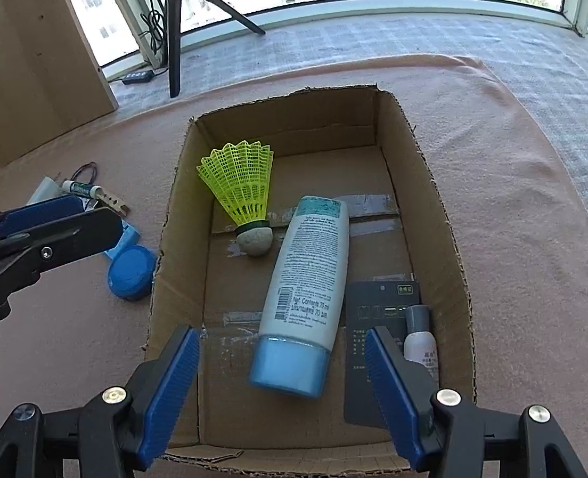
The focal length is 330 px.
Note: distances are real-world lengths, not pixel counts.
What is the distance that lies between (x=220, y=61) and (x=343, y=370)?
1.525ft

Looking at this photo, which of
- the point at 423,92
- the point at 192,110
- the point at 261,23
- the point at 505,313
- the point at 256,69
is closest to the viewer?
the point at 505,313

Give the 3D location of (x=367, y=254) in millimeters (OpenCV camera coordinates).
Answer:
(54, 12, 239)

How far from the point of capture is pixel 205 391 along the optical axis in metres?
0.206

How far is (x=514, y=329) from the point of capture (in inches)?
7.58

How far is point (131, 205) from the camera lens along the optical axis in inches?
12.45

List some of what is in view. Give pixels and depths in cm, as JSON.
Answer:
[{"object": "blue cap", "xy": [289, 366], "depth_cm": 17.5}, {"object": "yellow shuttlecock", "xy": [244, 186], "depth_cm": 23.9}, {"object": "open cardboard box", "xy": [172, 250], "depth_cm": 21.0}, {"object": "black card", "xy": [380, 308], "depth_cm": 20.9}, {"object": "blue round lid", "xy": [130, 274], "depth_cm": 25.6}, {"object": "small white bottle", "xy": [420, 346], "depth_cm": 17.7}]

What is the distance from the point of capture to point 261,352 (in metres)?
0.181

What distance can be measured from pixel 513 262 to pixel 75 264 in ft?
1.343

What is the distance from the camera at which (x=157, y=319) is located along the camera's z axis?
0.586 ft

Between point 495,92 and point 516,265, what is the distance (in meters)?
0.228

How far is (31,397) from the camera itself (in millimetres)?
219

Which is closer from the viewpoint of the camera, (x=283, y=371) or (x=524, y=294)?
(x=283, y=371)

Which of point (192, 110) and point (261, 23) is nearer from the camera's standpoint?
point (192, 110)

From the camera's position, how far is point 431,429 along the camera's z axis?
6.5cm

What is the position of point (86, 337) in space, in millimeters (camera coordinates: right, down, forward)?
(-187, 88, 246)

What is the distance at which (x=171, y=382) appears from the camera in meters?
0.083

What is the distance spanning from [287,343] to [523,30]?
26.56 inches
